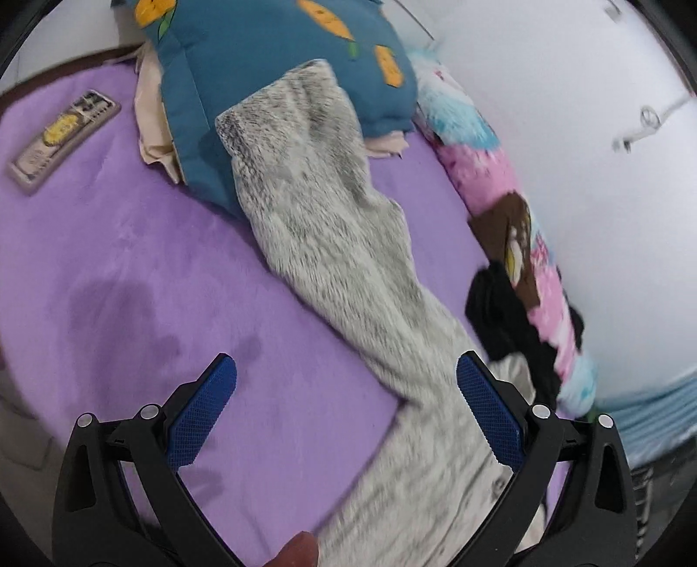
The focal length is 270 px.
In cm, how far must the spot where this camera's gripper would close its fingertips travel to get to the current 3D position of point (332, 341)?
18.2

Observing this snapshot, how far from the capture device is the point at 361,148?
11.69 inches

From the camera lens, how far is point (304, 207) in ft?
0.982

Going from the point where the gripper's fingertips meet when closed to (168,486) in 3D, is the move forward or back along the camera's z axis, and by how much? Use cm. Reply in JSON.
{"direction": "back", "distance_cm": 9.1}

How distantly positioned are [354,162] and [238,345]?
9.53 inches

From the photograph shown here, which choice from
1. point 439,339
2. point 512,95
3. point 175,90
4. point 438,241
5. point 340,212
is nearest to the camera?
point 175,90

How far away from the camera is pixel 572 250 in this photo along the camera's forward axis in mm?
974

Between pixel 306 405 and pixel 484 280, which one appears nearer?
pixel 306 405

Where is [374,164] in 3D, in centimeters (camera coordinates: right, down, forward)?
(6.5, -26.3, 55.1)

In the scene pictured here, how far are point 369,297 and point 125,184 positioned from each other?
312 millimetres

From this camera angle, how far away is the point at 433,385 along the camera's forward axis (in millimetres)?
354

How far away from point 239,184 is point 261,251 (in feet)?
0.265

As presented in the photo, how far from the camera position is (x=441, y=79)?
2.472 ft

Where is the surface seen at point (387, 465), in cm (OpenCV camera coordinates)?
(5.2, 22.1, 27.8)

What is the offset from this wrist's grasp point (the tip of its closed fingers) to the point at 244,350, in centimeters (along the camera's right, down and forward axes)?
(-9.7, 2.9, 11.6)

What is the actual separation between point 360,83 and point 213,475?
1.669ft

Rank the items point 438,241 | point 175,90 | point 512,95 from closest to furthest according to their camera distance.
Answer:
point 175,90
point 438,241
point 512,95

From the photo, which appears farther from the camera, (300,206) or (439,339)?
(439,339)

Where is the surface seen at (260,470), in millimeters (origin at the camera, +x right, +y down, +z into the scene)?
(-82, 179, 209)

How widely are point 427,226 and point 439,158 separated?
1.388ft

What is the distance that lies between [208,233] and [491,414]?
0.283 m

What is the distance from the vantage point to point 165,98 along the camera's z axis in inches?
7.28

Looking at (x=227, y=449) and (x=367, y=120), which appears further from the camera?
(x=367, y=120)

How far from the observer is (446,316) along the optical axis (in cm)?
41.5

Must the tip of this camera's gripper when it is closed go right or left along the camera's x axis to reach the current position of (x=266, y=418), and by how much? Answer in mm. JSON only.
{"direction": "left", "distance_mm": 76}

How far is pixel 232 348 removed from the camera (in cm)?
24.0

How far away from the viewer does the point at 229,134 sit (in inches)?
8.30
